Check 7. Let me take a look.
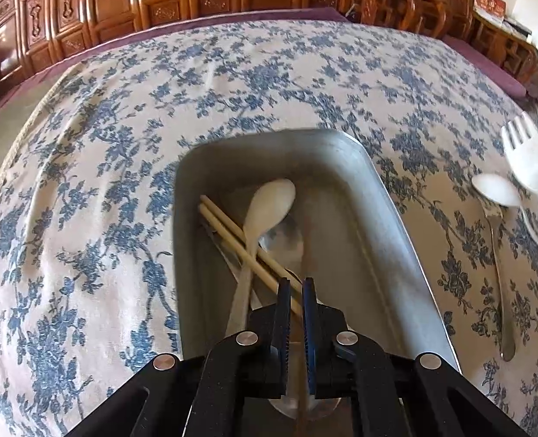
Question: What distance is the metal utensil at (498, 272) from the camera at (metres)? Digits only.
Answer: 0.166

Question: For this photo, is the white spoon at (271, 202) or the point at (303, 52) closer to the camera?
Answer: white spoon at (271, 202)

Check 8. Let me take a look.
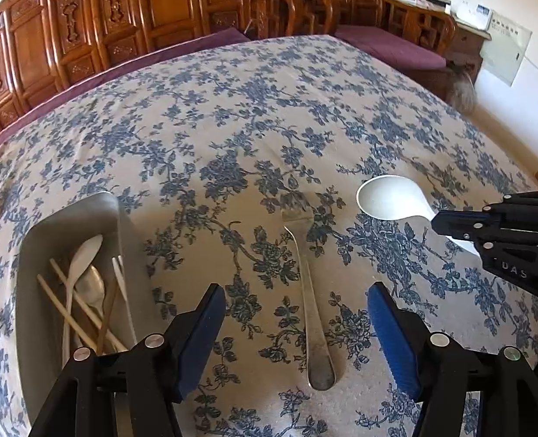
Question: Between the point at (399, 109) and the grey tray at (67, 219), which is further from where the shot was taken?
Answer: point at (399, 109)

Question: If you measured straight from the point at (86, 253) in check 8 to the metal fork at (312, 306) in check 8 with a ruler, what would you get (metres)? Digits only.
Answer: 0.207

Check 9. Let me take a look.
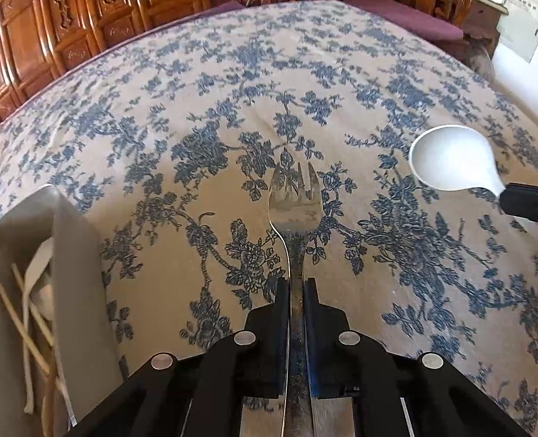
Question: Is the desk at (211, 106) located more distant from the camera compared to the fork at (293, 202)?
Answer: yep

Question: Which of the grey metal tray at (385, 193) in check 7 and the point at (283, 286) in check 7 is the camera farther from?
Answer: grey metal tray at (385, 193) in check 7

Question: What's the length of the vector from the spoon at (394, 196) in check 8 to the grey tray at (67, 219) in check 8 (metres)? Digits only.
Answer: 0.300

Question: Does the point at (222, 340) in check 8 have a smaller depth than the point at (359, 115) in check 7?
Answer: yep

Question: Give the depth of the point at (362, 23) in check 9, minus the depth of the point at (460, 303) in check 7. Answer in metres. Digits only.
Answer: 0.228

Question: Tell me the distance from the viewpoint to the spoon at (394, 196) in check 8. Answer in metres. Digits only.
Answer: 0.215

